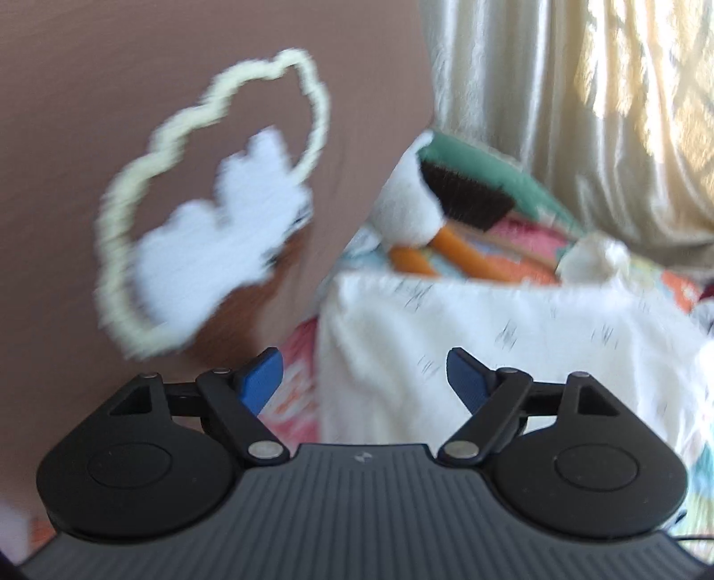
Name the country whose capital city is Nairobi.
Kenya
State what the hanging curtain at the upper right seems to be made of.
Shiny fabric, like satin
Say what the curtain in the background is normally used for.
Covering a window and blocking light
i need the depth for the surface at column 396, row 198
[cm] Answer in JSON.
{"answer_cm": 36.4}
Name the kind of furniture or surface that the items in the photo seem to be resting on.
A bed or similar padded seat
Identify whichever of the brown pillow seen at column 156, row 112 and the surface at column 311, row 136 lies farther from the camera. Answer in JSON.
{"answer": "surface at column 311, row 136"}
